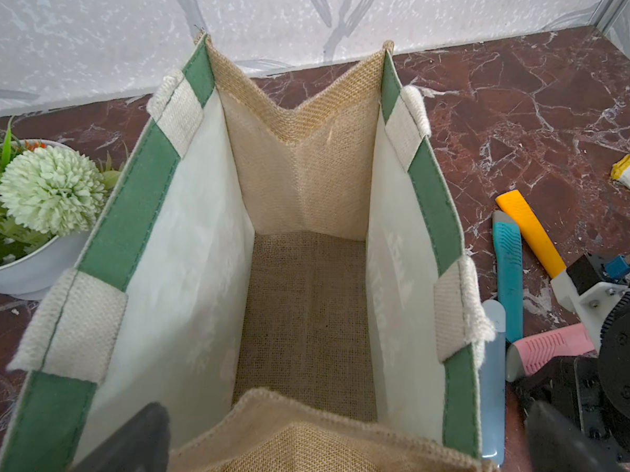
[request] Along the direction of approach, how far does the flower pot located at (23, 279) lie ahead of the tips?
1: 91 mm
2: 334 mm
3: 48 mm
4: 175 mm
[reply] 4: 175 mm
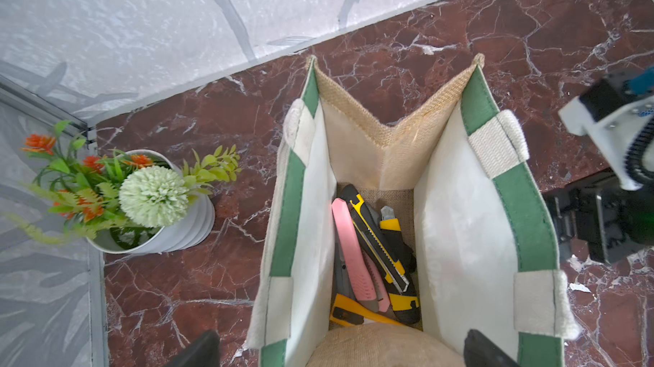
[request] Along the direction of approach, how far does the potted plant located at (133, 203) lie ahead of the tips?
1: 163 mm
2: 237 mm
[reply] 1: 163 mm
